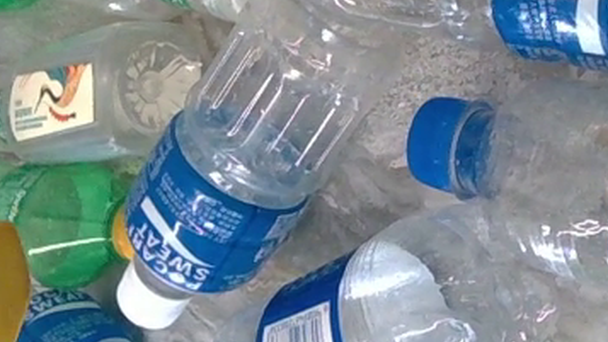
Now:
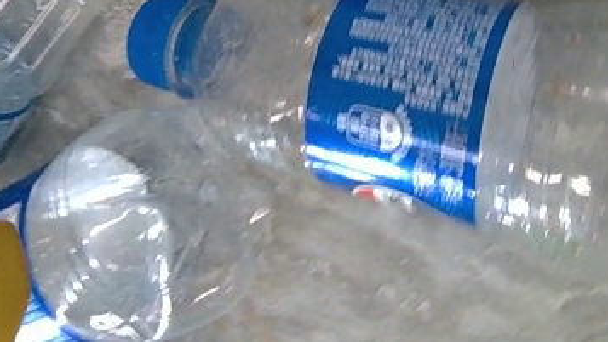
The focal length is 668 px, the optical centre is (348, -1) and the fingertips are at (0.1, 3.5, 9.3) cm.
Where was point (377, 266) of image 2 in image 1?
out of view
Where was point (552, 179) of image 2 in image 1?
out of view
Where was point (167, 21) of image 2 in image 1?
[447, 128]
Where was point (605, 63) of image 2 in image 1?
out of view
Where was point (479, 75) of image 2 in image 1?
out of view
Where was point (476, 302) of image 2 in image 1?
out of view
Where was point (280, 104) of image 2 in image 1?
[582, 223]
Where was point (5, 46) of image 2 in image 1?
[295, 152]
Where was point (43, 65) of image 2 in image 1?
[323, 164]
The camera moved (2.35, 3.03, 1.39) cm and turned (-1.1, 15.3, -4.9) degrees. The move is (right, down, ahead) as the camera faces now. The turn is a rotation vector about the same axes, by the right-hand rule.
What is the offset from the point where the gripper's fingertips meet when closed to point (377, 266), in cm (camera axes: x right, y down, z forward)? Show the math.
In image 1: out of view, so can't triangulate
Estimated depth ≈ 19.9 cm
Right of the camera = (x - centre x) · depth / focal length = (377 - 348) · 19.9 / 668 = 0.9 cm
Down from the camera = (y - centre y) · depth / focal length = (266 - (-1)) · 19.9 / 668 = 8.0 cm
From the fingertips = (right, down, depth) - fingertips = (0.9, 8.0, 19.9) - (0.1, 3.5, 9.3) = (0.8, 4.5, 10.6) cm
If I closed now, would that point be between the fingertips? no
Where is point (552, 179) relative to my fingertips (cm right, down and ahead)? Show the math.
In image 1: out of view, so can't triangulate
Estimated depth ≈ 14.0 cm
Right of the camera = (x - centre x) · depth / focal length = (552 - 348) · 14.0 / 668 = 4.3 cm
Down from the camera = (y - centre y) · depth / focal length = (179 - (-1)) · 14.0 / 668 = 3.8 cm
From the fingertips = (right, down, depth) - fingertips = (4.3, 3.8, 14.0) - (0.1, 3.5, 9.3) = (4.2, 0.3, 4.7) cm
If I closed now, would that point be between the fingertips? no
